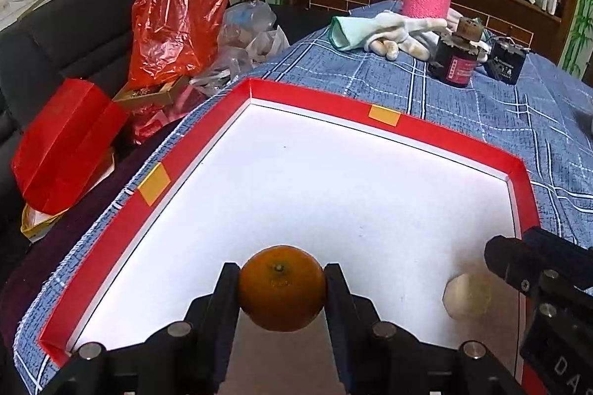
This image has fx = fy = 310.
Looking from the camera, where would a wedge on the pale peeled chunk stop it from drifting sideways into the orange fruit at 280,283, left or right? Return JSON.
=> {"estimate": "left"}
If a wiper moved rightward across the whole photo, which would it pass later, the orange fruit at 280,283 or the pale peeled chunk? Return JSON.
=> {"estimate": "the pale peeled chunk"}
